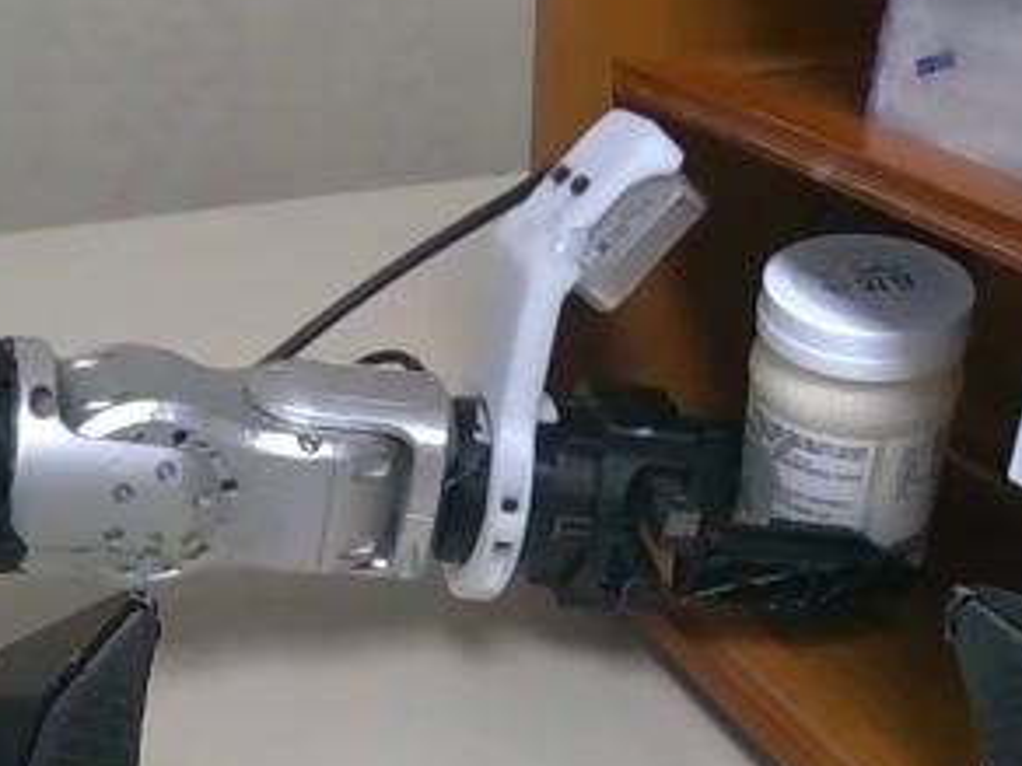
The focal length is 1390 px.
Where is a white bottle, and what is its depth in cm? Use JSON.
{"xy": [862, 313], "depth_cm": 34.1}
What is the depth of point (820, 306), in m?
0.343
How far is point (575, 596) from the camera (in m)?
0.377
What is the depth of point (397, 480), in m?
0.350
